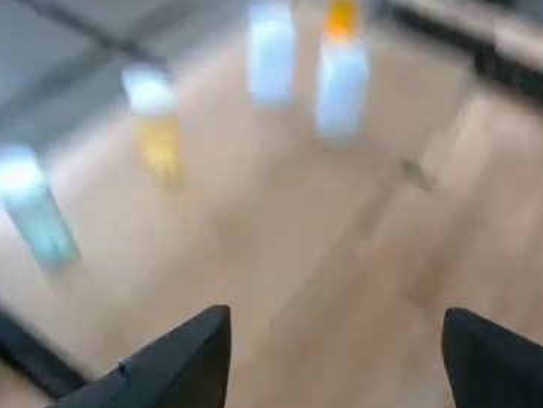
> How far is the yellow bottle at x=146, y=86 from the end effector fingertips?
9 in
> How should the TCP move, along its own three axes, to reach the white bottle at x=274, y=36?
1 in left / 3 in up / 11 in forward
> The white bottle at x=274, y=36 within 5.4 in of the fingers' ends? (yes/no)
No
